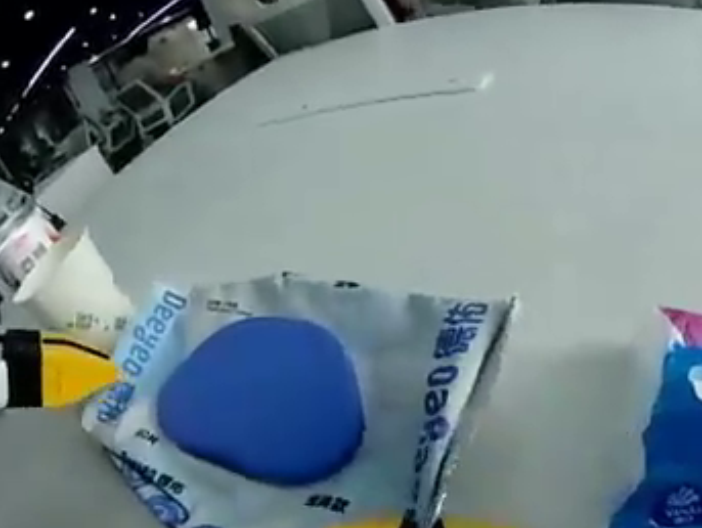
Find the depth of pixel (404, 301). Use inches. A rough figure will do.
8 in

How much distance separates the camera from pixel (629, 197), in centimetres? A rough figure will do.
22 cm

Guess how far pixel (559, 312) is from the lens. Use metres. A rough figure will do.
0.18 m

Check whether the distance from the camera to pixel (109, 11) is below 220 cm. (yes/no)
No

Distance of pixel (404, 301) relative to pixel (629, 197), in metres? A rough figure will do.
0.16 m

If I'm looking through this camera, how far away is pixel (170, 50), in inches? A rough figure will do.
157 in

